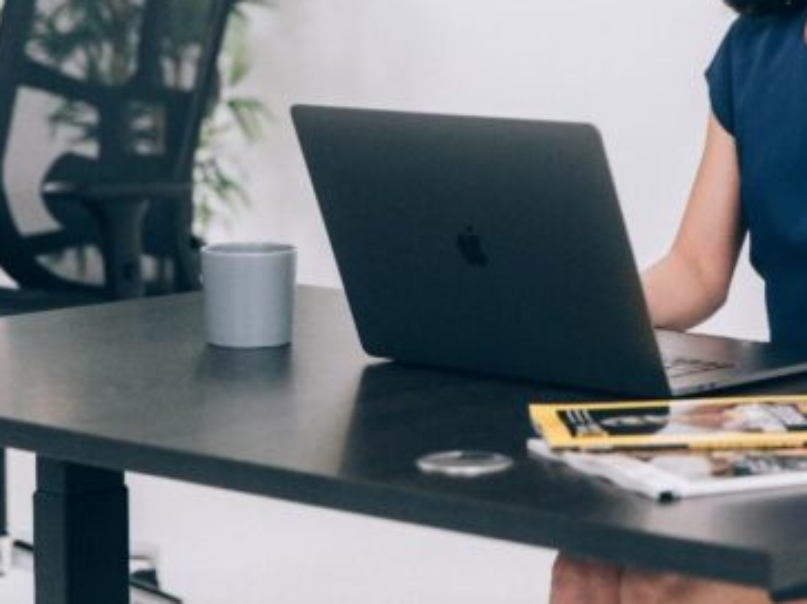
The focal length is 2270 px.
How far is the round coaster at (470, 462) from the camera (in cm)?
147.9
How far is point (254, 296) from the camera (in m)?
1.995
